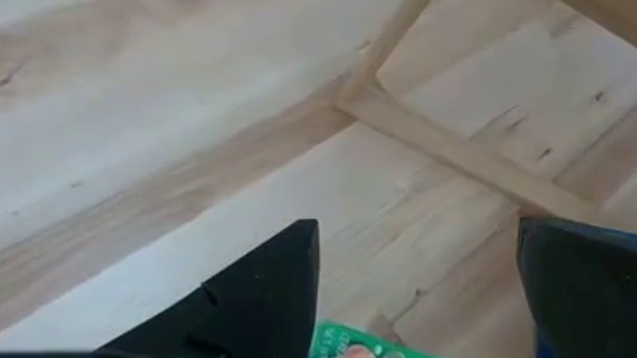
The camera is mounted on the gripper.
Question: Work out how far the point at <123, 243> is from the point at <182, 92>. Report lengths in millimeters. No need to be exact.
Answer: 86 millimetres

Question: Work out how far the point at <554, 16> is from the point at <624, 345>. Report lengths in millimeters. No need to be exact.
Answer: 410 millimetres

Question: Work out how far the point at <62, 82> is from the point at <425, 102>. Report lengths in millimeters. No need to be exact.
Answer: 206 millimetres

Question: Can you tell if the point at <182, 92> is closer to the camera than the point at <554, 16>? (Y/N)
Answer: Y

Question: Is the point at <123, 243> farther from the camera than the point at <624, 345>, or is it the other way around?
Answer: the point at <123, 243>

